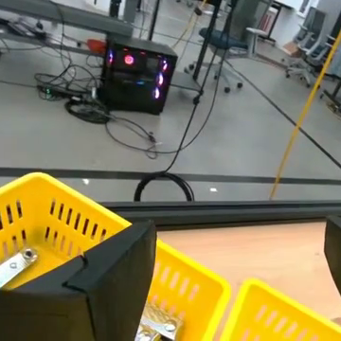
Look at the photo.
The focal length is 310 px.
[request] Please tell me how far I should go up or down in the tool frame to center on the yellow tray at (x=20, y=238). No need to be exact.
[reply] Down by 59 mm
[request] Horizontally speaking, is the yellow tray at (x=20, y=238) right of the tool tip? Return a boolean.
[reply] False
[request] How far ahead of your fingertips is the yellow tray at (x=20, y=238), counting only the way the gripper faces? No need to be exact.
[reply] 87 mm
